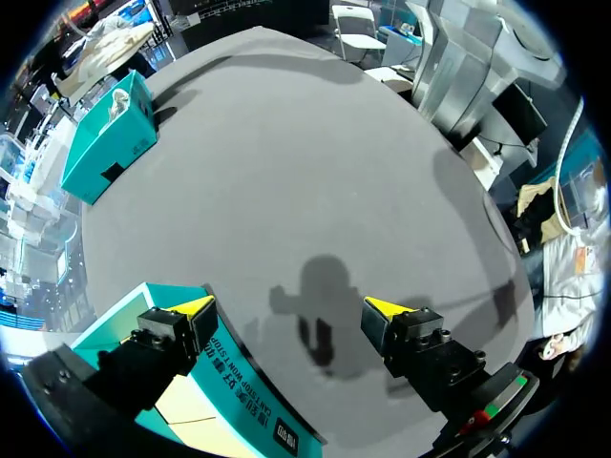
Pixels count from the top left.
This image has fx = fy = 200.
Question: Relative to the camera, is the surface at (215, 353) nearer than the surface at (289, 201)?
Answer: Yes.

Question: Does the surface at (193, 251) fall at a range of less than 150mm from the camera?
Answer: No.

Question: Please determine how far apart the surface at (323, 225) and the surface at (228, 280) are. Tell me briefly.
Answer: Estimated: 172mm.

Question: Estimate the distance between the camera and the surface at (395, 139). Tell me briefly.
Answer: Maybe 364mm.

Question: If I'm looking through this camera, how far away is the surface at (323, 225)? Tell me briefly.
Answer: About 317mm.

